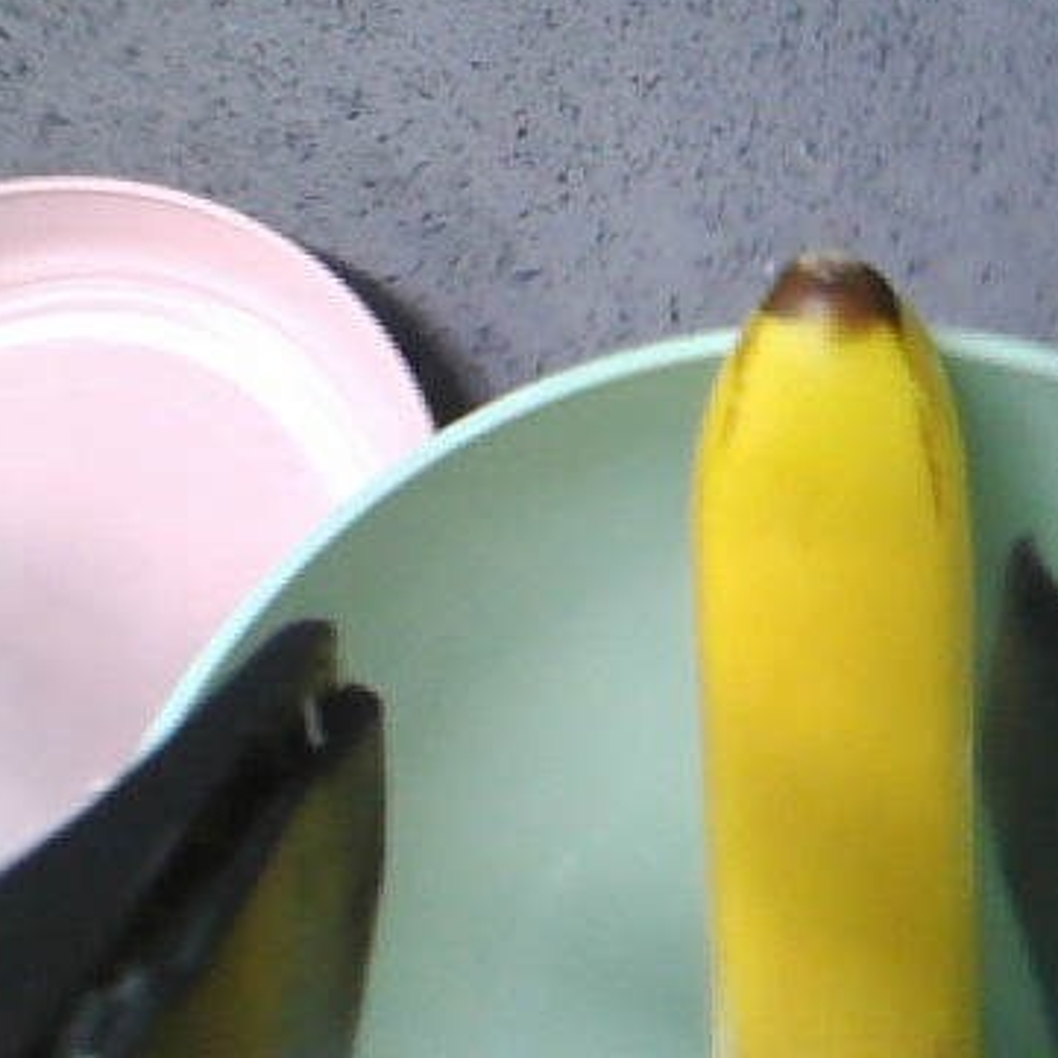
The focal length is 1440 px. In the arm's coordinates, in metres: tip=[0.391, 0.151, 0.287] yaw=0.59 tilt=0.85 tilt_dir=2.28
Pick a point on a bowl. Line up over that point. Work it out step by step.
Bowl: pixel (502, 587)
Going straight down, the gripper lands at: (772, 860)
Gap right in the image ≈ -0.040 m
Gap up in the image ≈ 0.041 m
Image right, in the arm's axes = (cos(yaw), sin(yaw)) = (cos(0.59), sin(0.59)) = (0.831, 0.556)
Image up, in the arm's axes = (-sin(yaw), cos(yaw)) = (-0.556, 0.831)
Move = gap right * image right + gap up * image up = -0.040 * (0.831, 0.556) + 0.041 * (-0.556, 0.831) = (-0.056, 0.012) m
Goal = tip + move = (0.391, 0.151) + (-0.056, 0.012) = (0.335, 0.163) m
Length of the move = sqrt((-0.056)^2 + 0.012^2) = 0.057 m
Already lined up (within 0.02 m)? 0.057 >= 0.02, so no
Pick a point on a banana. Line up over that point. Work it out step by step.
Banana: pixel (836, 619)
Going straight down, the gripper lands at: (772, 860)
Gap right in the image ≈ 0.012 m
Gap up in the image ≈ 0.025 m
Image right, in the arm's axes = (cos(yaw), sin(yaw)) = (cos(0.59), sin(0.59)) = (0.831, 0.556)
Image up, in the arm's axes = (-sin(yaw), cos(yaw)) = (-0.556, 0.831)
Move = gap right * image right + gap up * image up = 0.012 * (0.831, 0.556) + 0.025 * (-0.556, 0.831) = (-0.004, 0.027) m
Goal = tip + move = (0.391, 0.151) + (-0.004, 0.027) = (0.387, 0.178) m
Length of the move = sqrt((-0.004)^2 + 0.027^2) = 0.027 m
Already lined up (within 0.02 m)? 0.027 >= 0.02, so no
